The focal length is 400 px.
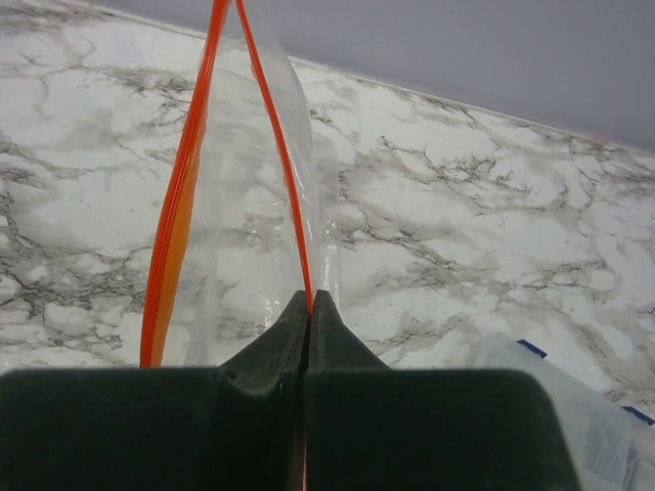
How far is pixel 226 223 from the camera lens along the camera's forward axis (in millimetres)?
374

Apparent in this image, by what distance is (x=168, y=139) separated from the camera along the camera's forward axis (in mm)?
408

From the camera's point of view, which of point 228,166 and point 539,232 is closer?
point 228,166

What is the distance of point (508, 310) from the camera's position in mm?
425

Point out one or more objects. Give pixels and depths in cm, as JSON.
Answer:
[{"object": "zip-top bag", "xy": [245, 184], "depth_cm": 38.4}]

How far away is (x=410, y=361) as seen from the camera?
380mm

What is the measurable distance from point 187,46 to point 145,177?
0.178 metres

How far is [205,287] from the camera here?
1.174 feet

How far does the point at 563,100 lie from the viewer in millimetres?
515

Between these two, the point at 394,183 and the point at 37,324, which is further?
the point at 394,183

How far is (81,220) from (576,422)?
48.6 cm

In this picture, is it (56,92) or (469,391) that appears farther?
(56,92)

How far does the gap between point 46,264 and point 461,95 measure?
0.498m

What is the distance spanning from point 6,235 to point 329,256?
281mm

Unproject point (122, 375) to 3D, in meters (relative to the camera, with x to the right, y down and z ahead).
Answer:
(-0.018, 0.011, 0.034)

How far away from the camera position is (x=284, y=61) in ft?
1.527

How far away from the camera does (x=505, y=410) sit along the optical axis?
3.2 cm

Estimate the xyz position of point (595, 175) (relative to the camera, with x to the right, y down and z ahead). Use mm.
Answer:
(355, -97, 532)
